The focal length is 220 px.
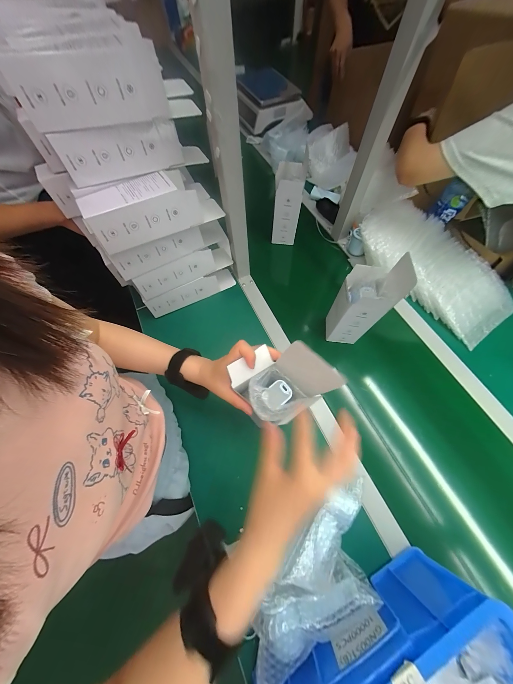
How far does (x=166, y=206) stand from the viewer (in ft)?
1.320

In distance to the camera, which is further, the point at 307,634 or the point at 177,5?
the point at 177,5

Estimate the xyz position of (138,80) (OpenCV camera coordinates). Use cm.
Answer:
(-17.0, -37.7, 31.8)

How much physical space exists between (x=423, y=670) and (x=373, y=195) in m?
0.910

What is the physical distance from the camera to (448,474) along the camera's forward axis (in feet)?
1.797

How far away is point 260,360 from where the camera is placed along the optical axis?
29.9cm

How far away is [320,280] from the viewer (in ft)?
2.411

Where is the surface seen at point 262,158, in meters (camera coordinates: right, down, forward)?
(0.026, -0.741, 0.889)

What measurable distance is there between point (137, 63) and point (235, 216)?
0.243 metres

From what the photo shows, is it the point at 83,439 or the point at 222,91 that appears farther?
the point at 222,91

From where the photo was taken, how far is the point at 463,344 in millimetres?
555

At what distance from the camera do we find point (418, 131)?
0.528 meters

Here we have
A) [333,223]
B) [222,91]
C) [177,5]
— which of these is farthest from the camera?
[177,5]

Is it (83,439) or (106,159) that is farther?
(106,159)

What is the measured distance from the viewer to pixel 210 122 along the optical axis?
339 mm

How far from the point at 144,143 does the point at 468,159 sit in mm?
608

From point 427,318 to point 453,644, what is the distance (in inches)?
23.20

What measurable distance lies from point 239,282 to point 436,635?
69.5 cm

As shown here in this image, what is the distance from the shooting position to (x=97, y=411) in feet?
0.663

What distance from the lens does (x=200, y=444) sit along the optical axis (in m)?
0.493

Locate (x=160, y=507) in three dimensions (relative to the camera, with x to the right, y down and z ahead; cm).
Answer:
(-15.4, 26.6, 35.4)

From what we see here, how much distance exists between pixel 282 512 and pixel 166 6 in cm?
220.9

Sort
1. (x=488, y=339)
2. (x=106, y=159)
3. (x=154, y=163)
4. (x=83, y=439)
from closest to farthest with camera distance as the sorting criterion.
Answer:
(x=83, y=439) < (x=106, y=159) < (x=154, y=163) < (x=488, y=339)
